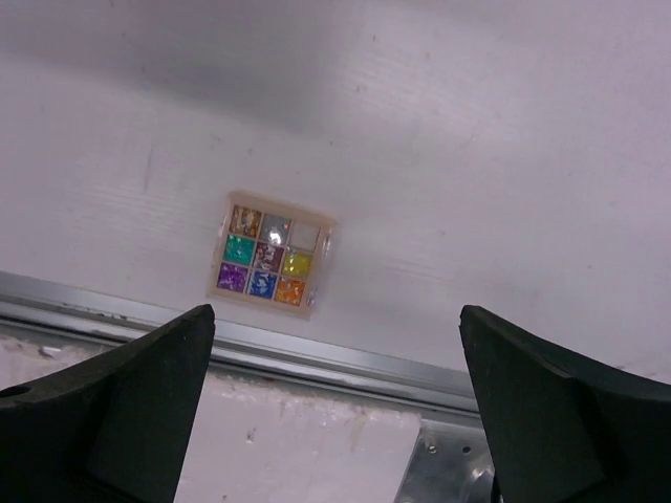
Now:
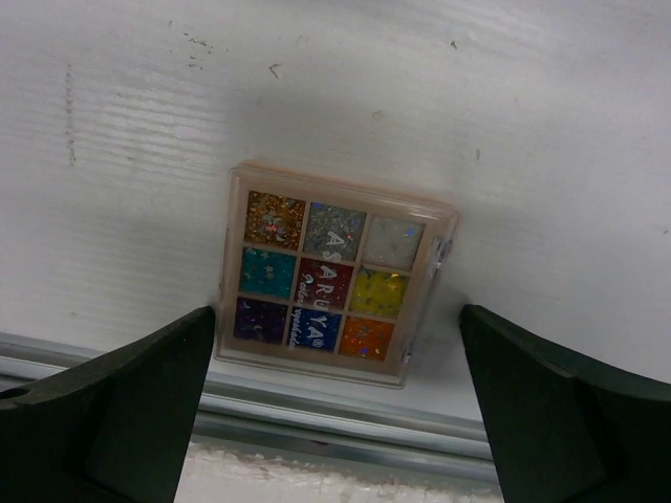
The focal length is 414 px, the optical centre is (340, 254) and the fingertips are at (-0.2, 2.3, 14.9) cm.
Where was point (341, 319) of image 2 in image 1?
[276, 278]
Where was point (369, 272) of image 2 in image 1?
[292, 252]
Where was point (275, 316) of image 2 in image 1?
[240, 275]
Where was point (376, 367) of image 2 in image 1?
[295, 309]
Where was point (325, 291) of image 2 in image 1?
[268, 262]
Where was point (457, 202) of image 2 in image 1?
[335, 216]
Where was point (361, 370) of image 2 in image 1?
[286, 310]
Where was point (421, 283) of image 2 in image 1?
[319, 259]
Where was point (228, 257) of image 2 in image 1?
[219, 240]
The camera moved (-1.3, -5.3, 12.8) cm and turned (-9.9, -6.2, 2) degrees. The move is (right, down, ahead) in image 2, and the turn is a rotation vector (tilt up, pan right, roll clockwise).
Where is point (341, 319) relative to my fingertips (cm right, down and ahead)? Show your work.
Same point in image 1: (276, 278)
Lens distortion: small
With the camera's turn undone = (276, 278) rotated by (9.9, 6.2, -2) degrees = (321, 208)
Shift in y = 208 - 319 = -111 px
Pixels from centre = 208 - 254 = -46 px
Depth = (focal length * move down - pixels from centre * move ahead) / shift = (414 * (-5.3) - (-46) * 12.8) / (-111) = (-2194.2 - (-588.8)) / (-111) = -1605.4 / (-111) = 14.5 cm
Right of the camera = (x - centre x) * depth / focal length = (341 - 340) * 14.5 / 414 = 0.0 cm
Down from the camera = (y - centre y) * depth / focal length = (319 - 254) * 14.5 / 414 = 2.3 cm
Offset = (right, down, depth) - fingertips = (0.0, 2.3, 14.5) - (-0.2, 2.3, 14.9) = (0.2, 0.0, -0.4) cm
Is that point where the fingertips would close? yes
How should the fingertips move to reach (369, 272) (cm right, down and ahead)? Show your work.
Same point in image 1: (292, 252)
Lens distortion: small
With the camera's turn undone = (292, 252) rotated by (9.9, 6.2, -2) degrees = (335, 181)
Shift in y = 181 - 272 = -91 px
Pixels from centre = 181 - 254 = -73 px
Depth = (focal length * move down - pixels from centre * move ahead) / shift = (414 * (-5.3) - (-73) * 12.8) / (-91) = (-2194.2 - (-934.4)) / (-91) = -1259.8 / (-91) = 13.8 cm
Right of the camera = (x - centre x) * depth / focal length = (369 - 340) * 13.8 / 414 = 1.0 cm
Down from the camera = (y - centre y) * depth / focal length = (272 - 254) * 13.8 / 414 = 0.6 cm
Offset = (right, down, depth) - fingertips = (1.0, 0.6, 13.8) - (-0.2, 2.3, 14.9) = (1.2, -1.7, -1.1) cm
Is that point where the fingertips would close? no
